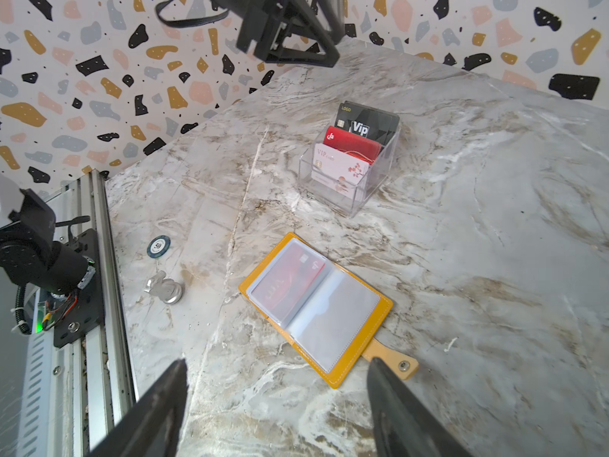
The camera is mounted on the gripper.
Judging by eye, the mustard-yellow card holder near [313, 304] is 11.7 inches from the camera.
Comparing the white floral card near [340, 168] and the dark red credit card near [287, 283], the smaller distance from the camera belongs to the dark red credit card.
The camera is separated from the surface at [203, 330] by 12.1 inches.
The surface at [478, 234] sits deeper in the scene than the surface at [435, 314], by 1.7 inches.
The z-distance from the camera to the surface at [174, 277] is 14.2 inches.
The camera is separated from the surface at [416, 181] by 15.1 inches.
The depth of the surface at [87, 29] is 17.5 inches.
The distance of the surface at [203, 330] from the dark red credit card near [287, 283] is about 4.7 inches.
